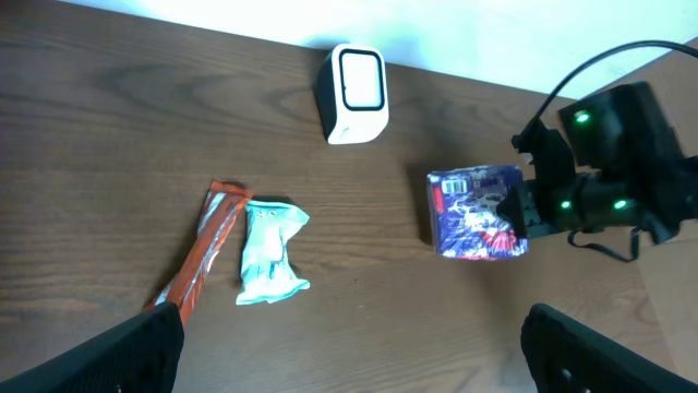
The spot at (x=597, y=281) lies at roughly 30.5 inches from the camera.
Given the spot at (x=500, y=238) and the spot at (x=304, y=37), the farther one from the lens is the spot at (x=304, y=37).
The spot at (x=486, y=28) is at a depth of 23.7 inches.
As far as I can tell, the spot at (x=328, y=272) is 18.6 inches from the camera.
